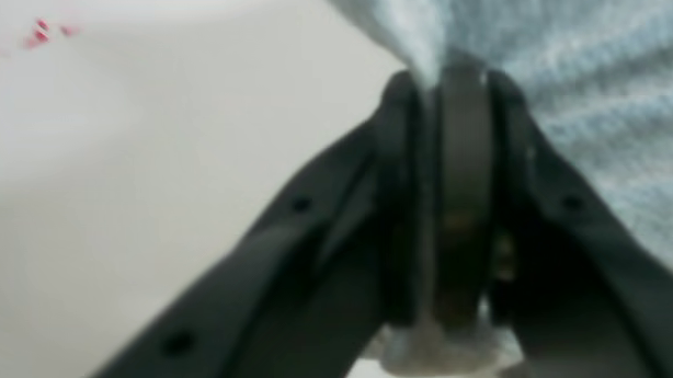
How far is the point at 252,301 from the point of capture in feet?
0.229

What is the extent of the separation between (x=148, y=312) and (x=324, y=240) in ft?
0.576

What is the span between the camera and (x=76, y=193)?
24.5 centimetres

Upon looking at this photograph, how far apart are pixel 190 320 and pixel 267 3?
0.509 feet

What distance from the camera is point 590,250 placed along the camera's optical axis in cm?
7.1

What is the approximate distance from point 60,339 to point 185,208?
0.078 metres

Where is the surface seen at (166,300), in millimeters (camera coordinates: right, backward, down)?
(-60, -238, 40)

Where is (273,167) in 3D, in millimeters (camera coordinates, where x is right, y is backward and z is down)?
(-20, -214, -8)

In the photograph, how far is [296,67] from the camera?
0.670 ft

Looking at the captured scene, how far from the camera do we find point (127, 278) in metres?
0.242

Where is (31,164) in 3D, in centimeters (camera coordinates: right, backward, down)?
(-11.3, -25.1, -1.0)

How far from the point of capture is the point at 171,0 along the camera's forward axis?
217 mm

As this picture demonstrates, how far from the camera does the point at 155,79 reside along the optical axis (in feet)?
0.737

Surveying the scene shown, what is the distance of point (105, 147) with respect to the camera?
0.777ft

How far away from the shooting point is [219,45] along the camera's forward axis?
21.3cm
